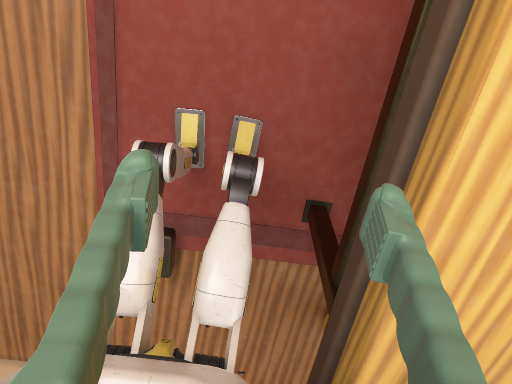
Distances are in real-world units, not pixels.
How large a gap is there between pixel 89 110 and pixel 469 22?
3.994ft

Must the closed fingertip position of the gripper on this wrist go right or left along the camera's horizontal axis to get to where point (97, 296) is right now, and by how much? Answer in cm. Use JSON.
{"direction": "left", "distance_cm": 4.4}

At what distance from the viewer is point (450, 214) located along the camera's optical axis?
48.9 centimetres

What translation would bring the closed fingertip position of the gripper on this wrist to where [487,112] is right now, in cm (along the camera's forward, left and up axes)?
(24.9, -26.8, 9.6)

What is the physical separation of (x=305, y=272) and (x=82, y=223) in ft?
3.23

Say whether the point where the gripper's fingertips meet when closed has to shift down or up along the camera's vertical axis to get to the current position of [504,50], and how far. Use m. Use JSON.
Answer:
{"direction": "up", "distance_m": 0.157}

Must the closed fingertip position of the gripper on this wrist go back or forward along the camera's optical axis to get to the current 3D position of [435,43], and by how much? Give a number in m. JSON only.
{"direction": "forward", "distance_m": 0.306}

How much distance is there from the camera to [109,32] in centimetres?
116.1

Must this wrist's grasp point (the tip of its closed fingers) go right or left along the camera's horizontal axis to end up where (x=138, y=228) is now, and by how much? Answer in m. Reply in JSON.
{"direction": "left", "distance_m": 0.049}

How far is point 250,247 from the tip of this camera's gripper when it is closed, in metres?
0.59

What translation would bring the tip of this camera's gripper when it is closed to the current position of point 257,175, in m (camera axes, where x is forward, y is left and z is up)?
(0.640, 0.000, 0.040)

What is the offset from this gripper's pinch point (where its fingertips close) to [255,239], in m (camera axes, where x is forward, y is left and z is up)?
(1.343, 0.006, -0.196)

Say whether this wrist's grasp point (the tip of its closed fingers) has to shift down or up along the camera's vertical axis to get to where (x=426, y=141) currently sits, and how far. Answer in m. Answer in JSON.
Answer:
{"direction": "up", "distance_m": 0.074}

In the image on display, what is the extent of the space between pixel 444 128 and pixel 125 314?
0.63 metres

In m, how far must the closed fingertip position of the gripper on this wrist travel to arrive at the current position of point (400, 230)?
0.06

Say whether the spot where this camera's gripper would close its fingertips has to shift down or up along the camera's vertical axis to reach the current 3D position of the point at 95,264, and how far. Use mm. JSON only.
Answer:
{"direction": "down", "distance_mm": 18}

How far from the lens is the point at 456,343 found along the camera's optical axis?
0.10 metres

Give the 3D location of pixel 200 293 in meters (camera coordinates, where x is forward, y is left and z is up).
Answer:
(0.704, 0.108, -0.197)

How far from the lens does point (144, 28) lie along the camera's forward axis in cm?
116.2

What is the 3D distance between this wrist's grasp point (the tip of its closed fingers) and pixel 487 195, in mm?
424
